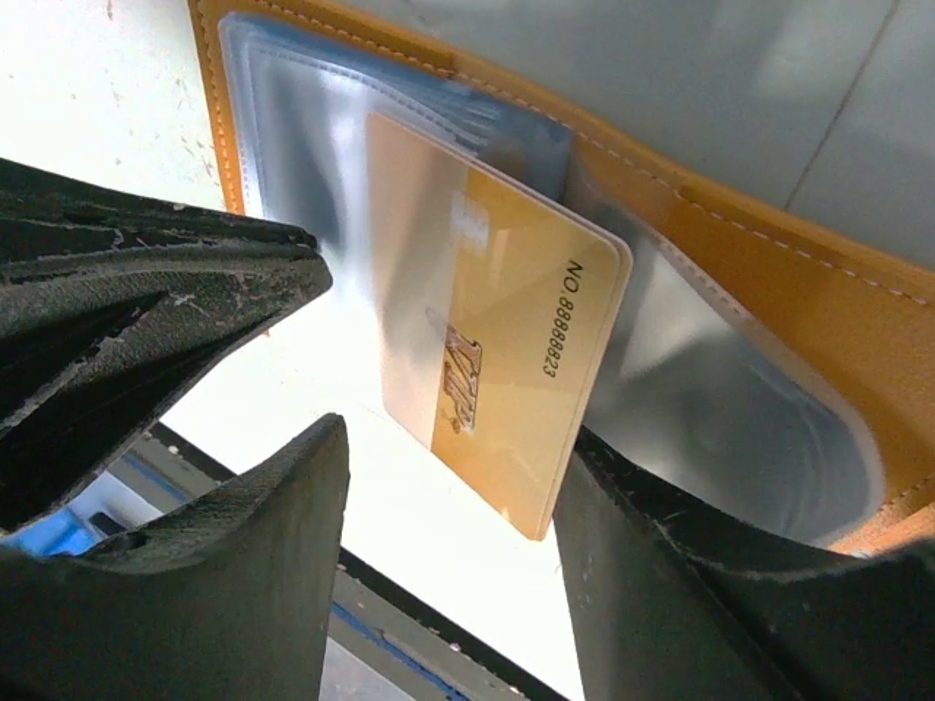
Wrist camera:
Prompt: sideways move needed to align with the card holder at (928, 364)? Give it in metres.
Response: 0.071 metres to the right, more or less.

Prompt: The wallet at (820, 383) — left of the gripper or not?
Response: no

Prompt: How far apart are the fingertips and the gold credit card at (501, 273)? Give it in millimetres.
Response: Close to 53 millimetres.

